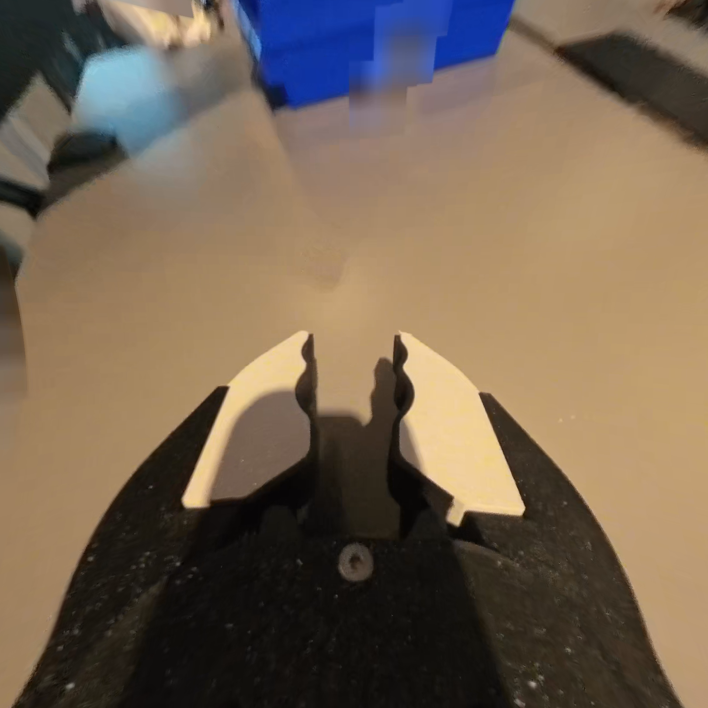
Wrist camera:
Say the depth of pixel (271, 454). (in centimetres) approx. 7.0 centimetres
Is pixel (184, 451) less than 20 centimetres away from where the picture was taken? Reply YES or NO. YES
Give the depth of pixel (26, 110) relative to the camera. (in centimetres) approx. 233.5 centimetres
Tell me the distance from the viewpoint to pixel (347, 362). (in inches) approx. 7.5 inches
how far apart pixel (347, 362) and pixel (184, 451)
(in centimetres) approx. 12.7 centimetres
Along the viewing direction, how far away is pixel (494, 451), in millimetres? approx. 72 millimetres
